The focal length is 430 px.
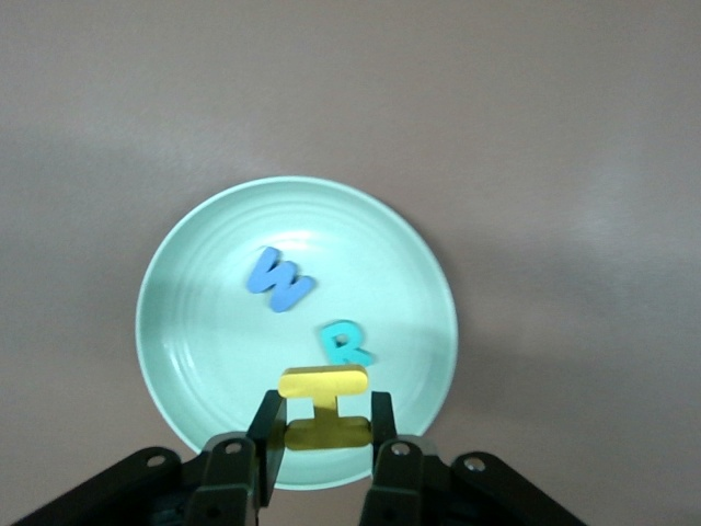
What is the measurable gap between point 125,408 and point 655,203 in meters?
0.386

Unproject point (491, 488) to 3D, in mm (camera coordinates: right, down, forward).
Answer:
(32, 52, 100)

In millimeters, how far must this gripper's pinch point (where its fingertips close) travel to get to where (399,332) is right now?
122

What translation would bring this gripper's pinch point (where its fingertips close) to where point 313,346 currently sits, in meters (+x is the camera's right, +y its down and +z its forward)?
(-0.016, -0.009, 0.120)

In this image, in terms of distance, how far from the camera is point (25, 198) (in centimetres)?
28.9

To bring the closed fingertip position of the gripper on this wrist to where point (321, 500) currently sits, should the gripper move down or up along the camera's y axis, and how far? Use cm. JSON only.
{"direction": "down", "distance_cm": 10.5}

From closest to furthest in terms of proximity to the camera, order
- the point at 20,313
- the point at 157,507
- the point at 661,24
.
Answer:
the point at 157,507, the point at 661,24, the point at 20,313

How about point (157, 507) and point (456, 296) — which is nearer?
point (157, 507)

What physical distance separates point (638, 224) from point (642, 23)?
0.122m

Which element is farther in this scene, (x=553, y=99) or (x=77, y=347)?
(x=77, y=347)

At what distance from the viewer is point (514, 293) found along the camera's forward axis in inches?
11.00

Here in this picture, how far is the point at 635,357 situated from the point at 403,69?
0.797ft

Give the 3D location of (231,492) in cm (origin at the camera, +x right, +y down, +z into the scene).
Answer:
(-2.6, 4.8, 9.1)

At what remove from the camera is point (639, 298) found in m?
0.276

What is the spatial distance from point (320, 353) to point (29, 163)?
9.29 inches

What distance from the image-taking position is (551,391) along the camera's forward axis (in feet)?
0.938

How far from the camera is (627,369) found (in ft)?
0.924

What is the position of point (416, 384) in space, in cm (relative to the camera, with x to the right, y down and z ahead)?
(4.1, 7.5, 27.5)

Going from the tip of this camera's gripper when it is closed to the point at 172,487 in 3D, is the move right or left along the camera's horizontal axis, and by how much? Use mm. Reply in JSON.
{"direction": "left", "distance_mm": 35}

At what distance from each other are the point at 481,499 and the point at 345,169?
0.216 m

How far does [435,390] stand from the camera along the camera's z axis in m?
0.266

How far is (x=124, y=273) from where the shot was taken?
292mm

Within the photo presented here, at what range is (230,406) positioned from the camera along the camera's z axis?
0.950 feet

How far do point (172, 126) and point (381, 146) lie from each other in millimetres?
138

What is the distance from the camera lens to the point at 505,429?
0.291 metres

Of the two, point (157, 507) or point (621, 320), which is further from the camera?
point (621, 320)

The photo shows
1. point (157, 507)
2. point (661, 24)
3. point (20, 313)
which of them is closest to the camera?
point (157, 507)
